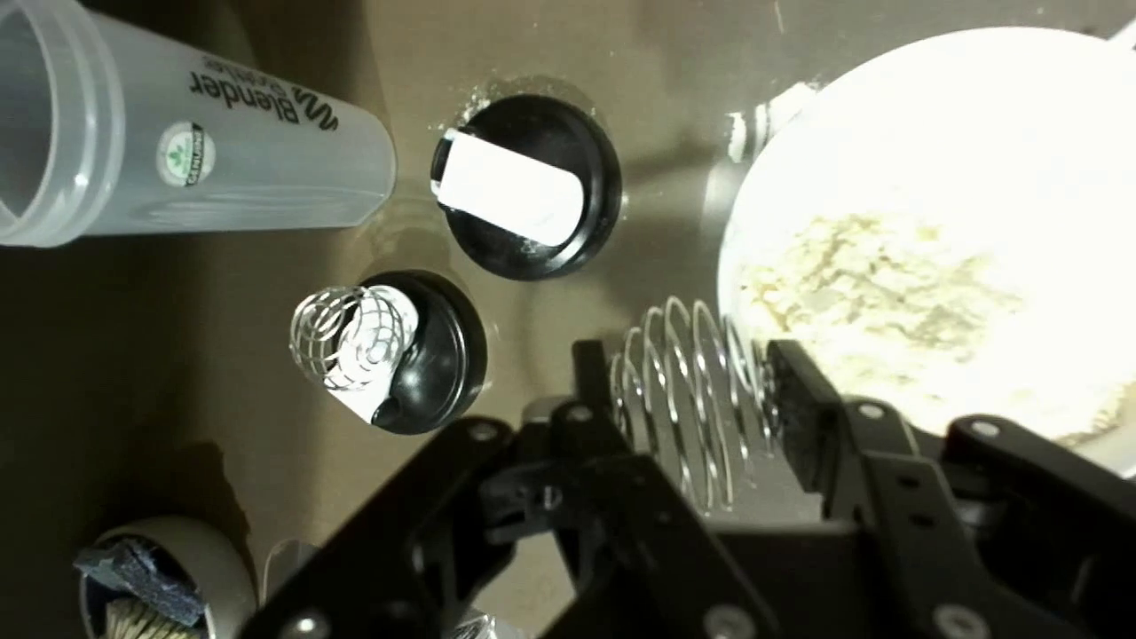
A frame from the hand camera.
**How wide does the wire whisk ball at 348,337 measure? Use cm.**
5.4 centimetres.

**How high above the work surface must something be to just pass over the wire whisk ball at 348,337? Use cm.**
9.3 centimetres.

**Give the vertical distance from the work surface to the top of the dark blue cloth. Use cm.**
7.2 centimetres.

